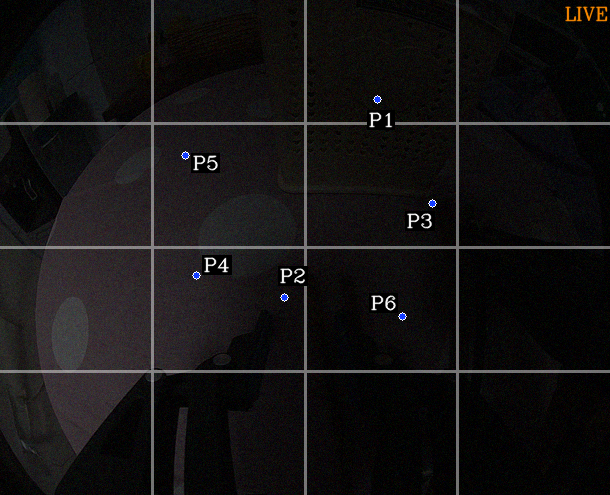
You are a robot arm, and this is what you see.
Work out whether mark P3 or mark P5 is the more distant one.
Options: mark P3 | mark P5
mark P5
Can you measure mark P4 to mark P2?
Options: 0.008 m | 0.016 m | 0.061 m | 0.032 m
0.061 m
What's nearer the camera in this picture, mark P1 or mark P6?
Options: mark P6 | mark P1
mark P1
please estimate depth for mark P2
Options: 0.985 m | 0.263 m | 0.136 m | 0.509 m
0.136 m
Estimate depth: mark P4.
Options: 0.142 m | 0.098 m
0.142 m
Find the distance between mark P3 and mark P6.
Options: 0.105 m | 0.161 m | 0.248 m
0.105 m
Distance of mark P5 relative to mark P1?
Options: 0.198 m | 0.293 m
0.198 m
